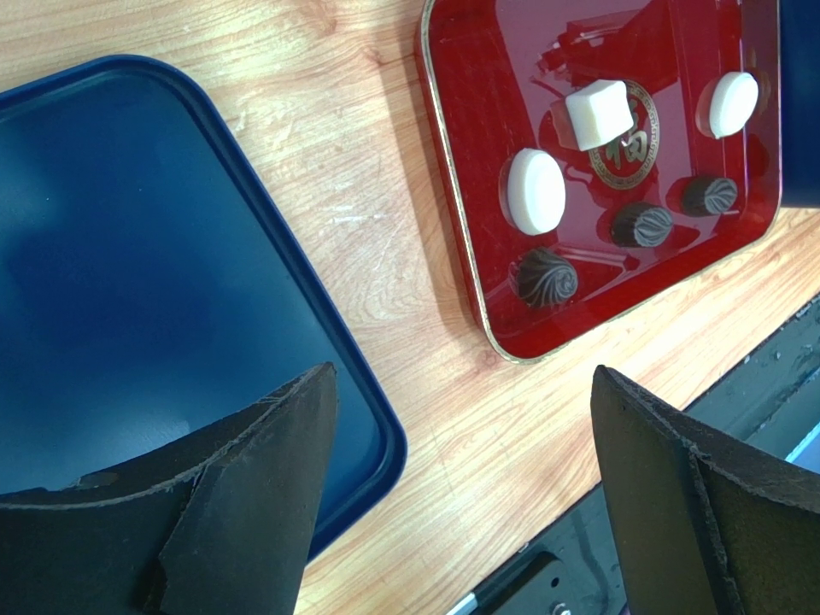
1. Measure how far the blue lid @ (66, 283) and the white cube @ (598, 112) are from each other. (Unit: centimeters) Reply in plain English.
Straight-line distance, the blue lid @ (66, 283) to the white cube @ (598, 112): 22.3 centimeters.
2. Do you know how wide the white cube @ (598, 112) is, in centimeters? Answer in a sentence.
The span of the white cube @ (598, 112) from edge to edge is 2.9 centimeters.
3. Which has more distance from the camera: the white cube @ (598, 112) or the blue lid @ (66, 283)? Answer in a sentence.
Between the white cube @ (598, 112) and the blue lid @ (66, 283), the one that lies farther from the camera is the white cube.
